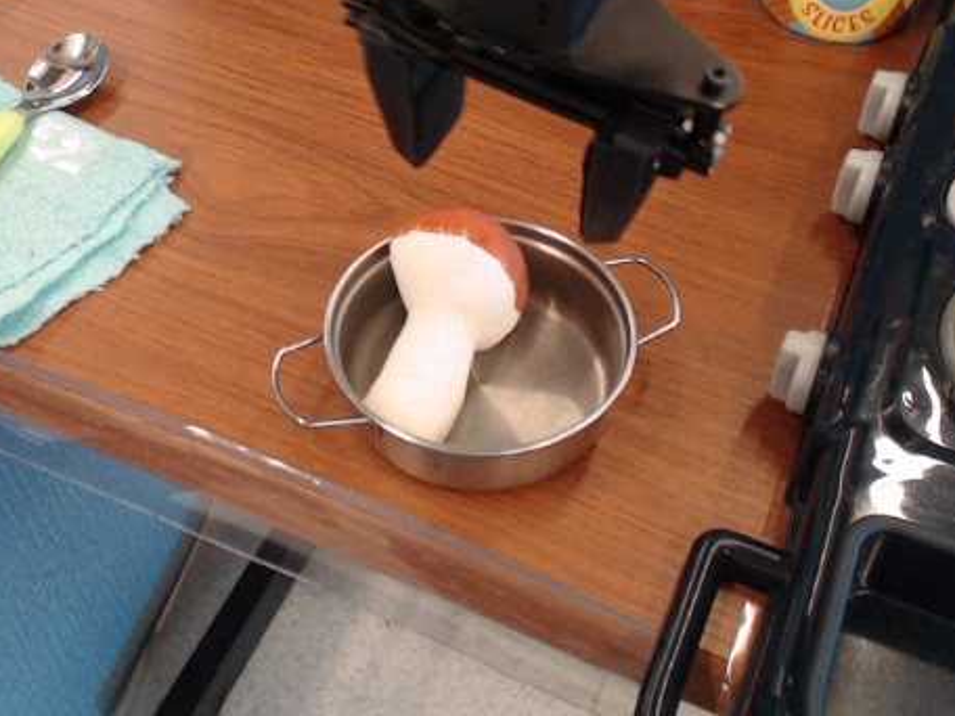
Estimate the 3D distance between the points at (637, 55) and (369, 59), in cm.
7.0
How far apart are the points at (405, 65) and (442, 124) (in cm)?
4.2
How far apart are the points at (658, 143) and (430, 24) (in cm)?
6.5
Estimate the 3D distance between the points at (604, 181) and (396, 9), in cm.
6.5
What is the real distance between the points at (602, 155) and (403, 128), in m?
0.062
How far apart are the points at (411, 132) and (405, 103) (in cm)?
1.3
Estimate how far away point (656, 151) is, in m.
0.288
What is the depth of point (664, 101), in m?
0.290
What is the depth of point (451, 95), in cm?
34.6
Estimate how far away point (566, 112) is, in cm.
30.8
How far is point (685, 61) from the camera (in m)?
0.282
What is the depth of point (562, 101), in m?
0.305
